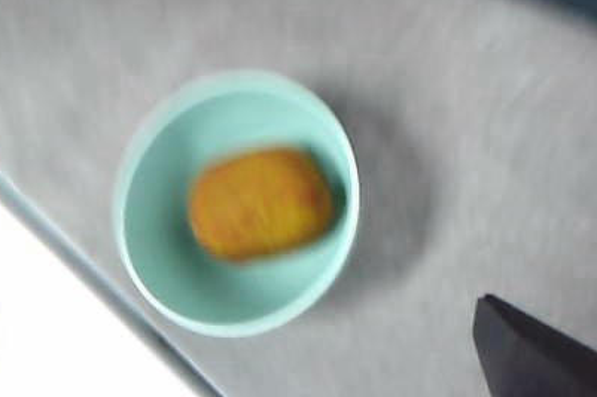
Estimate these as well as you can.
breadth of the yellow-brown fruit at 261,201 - 7 centimeters
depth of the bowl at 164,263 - 33 centimeters
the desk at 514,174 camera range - 31 centimeters
